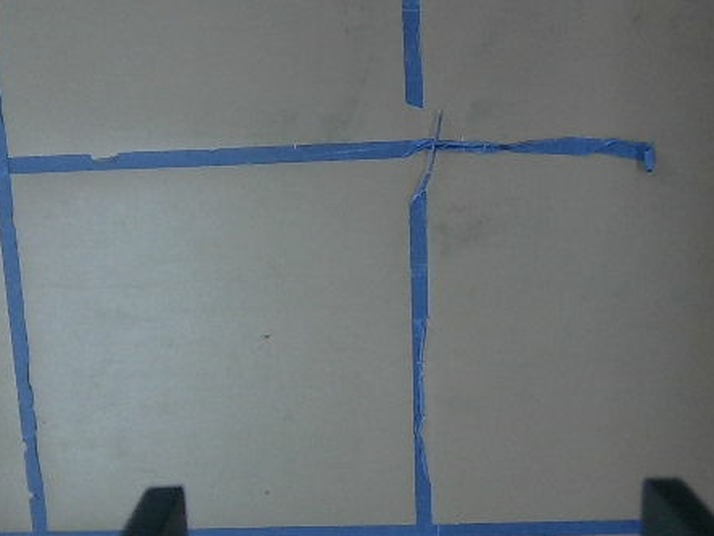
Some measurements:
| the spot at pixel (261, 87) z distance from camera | 42 centimeters |
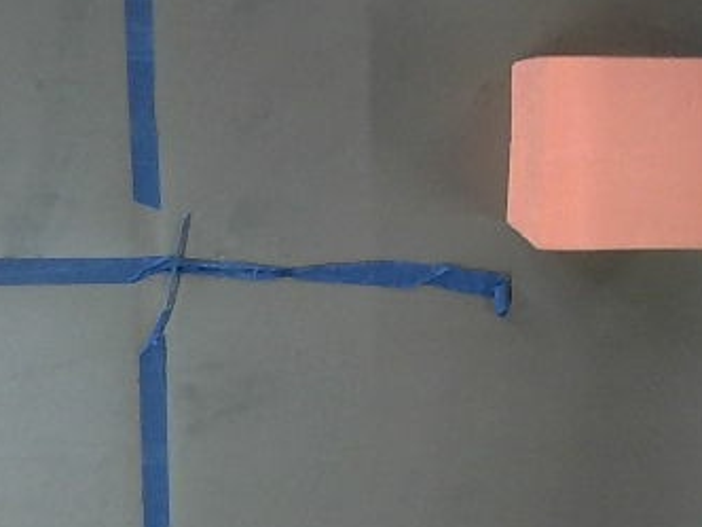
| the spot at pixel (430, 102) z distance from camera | 36 centimeters |
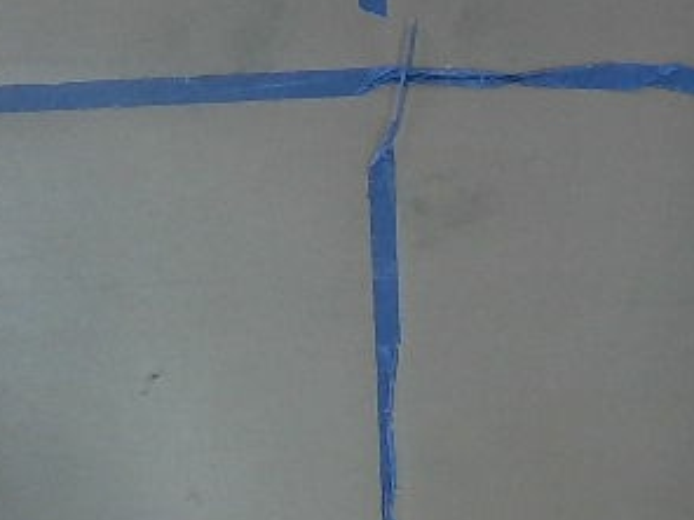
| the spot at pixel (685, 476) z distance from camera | 44 centimeters |
